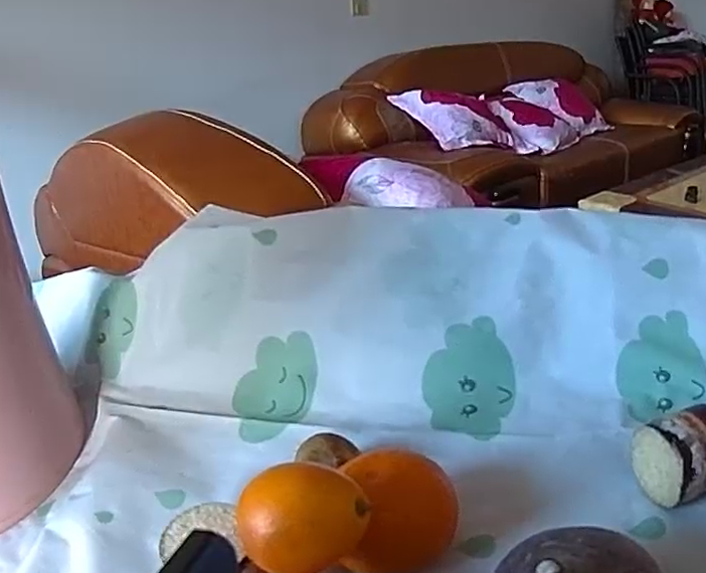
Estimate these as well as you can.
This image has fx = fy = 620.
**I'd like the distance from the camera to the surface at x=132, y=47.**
About 2.096 m

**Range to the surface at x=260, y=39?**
About 2.433 m

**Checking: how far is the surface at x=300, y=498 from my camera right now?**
About 0.164 m

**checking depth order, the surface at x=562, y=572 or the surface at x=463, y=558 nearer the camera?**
The surface at x=562, y=572

